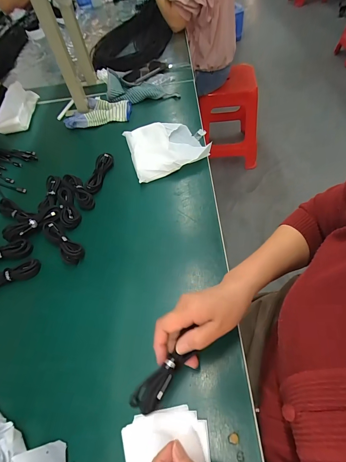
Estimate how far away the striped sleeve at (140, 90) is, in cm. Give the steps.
Opposite edges: (106, 84), (180, 94)
True size ≈ 22.0 cm
Size in pixels = √((180 − 106)² + (94 − 84)²) = 75 px
Focal length ≈ 250 px
Depth = focal length × true size / size in pixels = 250 × 22.0 / 75 = 73.3 cm
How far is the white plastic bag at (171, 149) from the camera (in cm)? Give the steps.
Opposite edges: (134, 169), (210, 142)
True size ≈ 18.9 cm
Size in pixels = √((210 − 134)² + (169 − 142)²) = 81 px
Depth = focal length × true size / size in pixels = 250 × 18.9 / 81 = 58.3 cm
